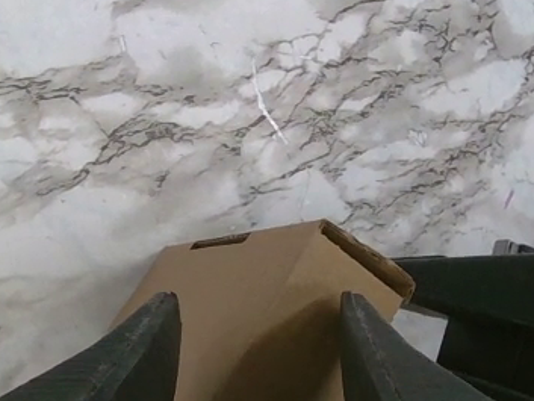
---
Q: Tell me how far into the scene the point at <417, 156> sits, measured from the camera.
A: About 32.1 centimeters.
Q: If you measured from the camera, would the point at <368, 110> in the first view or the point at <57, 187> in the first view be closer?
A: The point at <57, 187> in the first view.
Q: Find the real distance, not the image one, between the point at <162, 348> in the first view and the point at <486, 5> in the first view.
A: About 29.4 centimeters.
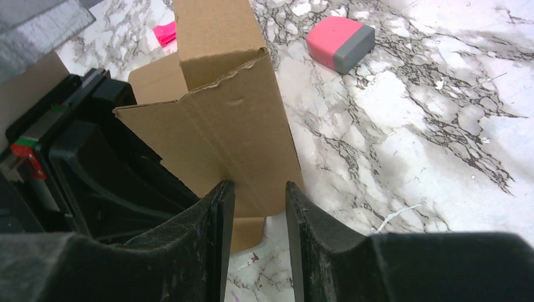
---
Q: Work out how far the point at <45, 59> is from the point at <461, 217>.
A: About 23.9 centimeters.
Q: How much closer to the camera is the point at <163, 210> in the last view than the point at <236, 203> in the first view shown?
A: 12.1 centimeters.
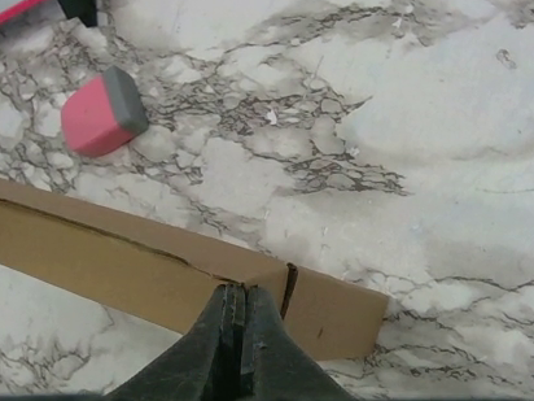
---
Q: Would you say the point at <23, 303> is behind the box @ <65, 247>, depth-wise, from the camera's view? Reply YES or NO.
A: YES.
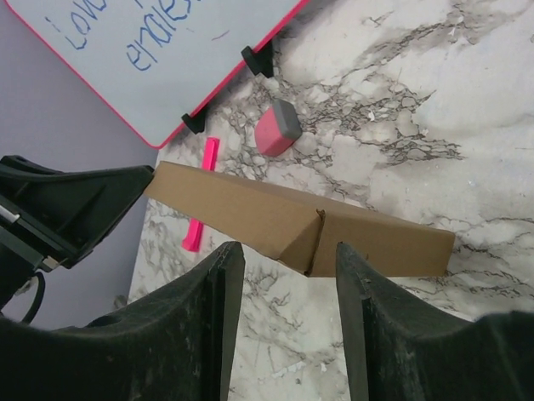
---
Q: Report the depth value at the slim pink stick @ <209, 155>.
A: About 51.3 centimeters.
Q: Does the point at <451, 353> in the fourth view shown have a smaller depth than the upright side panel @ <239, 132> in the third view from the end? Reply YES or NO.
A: YES.
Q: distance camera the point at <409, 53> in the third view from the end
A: About 23.4 centimeters.
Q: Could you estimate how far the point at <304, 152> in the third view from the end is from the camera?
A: About 22.1 centimeters.
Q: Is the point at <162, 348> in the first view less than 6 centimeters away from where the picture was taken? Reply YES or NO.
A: NO.
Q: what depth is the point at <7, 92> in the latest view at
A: About 58.5 centimeters.
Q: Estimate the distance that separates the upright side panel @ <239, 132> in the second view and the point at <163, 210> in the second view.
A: About 7.7 centimeters.
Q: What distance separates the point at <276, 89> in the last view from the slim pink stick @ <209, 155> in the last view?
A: About 14.4 centimeters.
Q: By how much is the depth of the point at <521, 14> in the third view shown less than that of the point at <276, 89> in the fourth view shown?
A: 13.4 centimeters.
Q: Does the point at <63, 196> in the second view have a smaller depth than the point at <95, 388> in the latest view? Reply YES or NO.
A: NO.
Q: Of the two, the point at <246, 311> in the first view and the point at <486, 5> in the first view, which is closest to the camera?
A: The point at <246, 311> in the first view.
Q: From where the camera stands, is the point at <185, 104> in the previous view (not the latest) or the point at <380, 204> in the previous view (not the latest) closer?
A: The point at <380, 204> in the previous view (not the latest).
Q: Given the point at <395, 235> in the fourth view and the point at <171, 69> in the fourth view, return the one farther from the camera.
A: The point at <171, 69> in the fourth view.
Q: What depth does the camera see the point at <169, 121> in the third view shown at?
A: About 36.0 centimeters.
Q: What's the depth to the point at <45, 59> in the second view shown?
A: About 12.1 centimeters.
